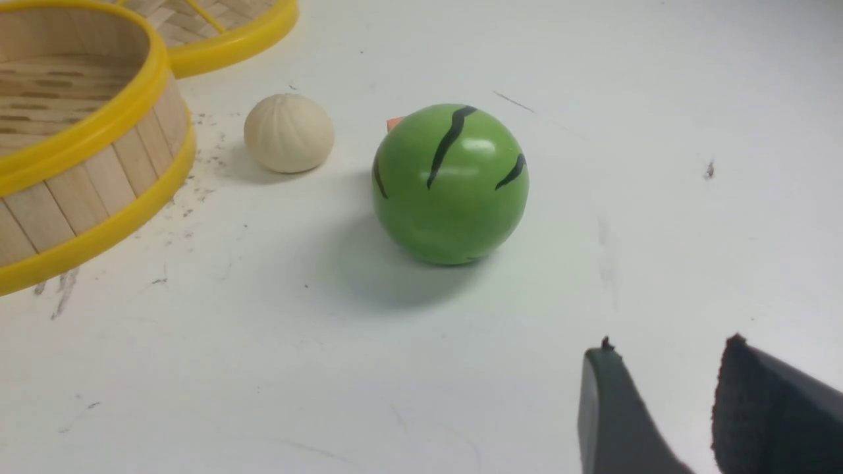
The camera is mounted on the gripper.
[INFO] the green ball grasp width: 7.2 cm
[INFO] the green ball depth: 25.5 cm
